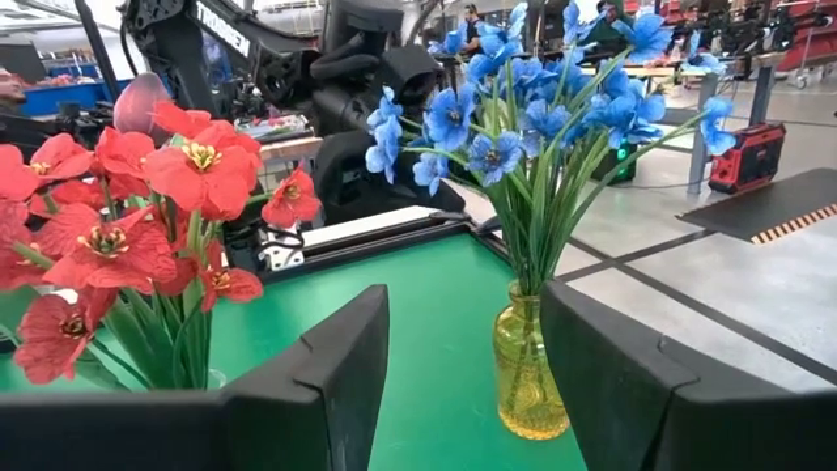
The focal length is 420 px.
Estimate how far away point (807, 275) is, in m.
2.044
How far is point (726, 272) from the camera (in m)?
2.160
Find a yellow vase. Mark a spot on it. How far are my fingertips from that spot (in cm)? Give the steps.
Where the fingertips would meet: pixel (457, 305), depth ~ 10.9 cm
Yellow vase: pixel (530, 404), depth ~ 33.7 cm
Forward = object depth - fingertip depth = 33.7 - 10.9 = 22.8 cm
Right of the fingertips ~ 8.1 cm
Down from the fingertips ~ 11.9 cm
Straight-line distance = sqrt(forward**2 + right**2 + down**2) = sqrt(22.8**2 + 8.1**2 + 11.9**2) = 27.0 cm
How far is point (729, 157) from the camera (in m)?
2.995
